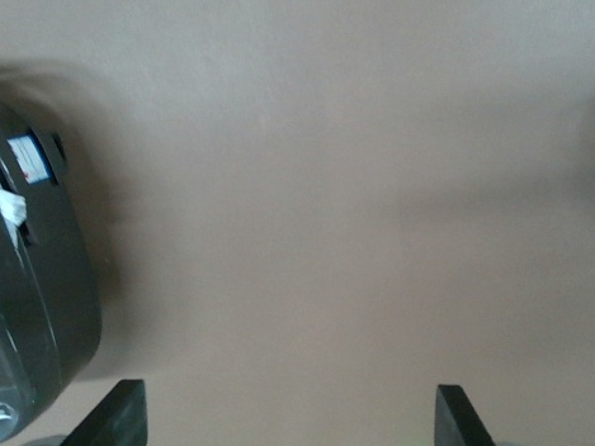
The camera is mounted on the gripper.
The camera is separated from pixel x=485, y=23 by 516 mm.
With pixel x=133, y=430 set to zero depth, pixel x=516, y=37 sits at 373 mm.
By my estimate, pixel x=476, y=185 is 566 mm from the camera.
In this image, the depth of pixel x=372, y=161 is roughly 568 mm.
Pixel x=381, y=0 has a depth from the camera of 519 mm.
Looking through the camera, pixel x=248, y=165 is about 582 mm away.
The distance of pixel x=516, y=37 from pixel x=476, y=185 is about 166 mm.
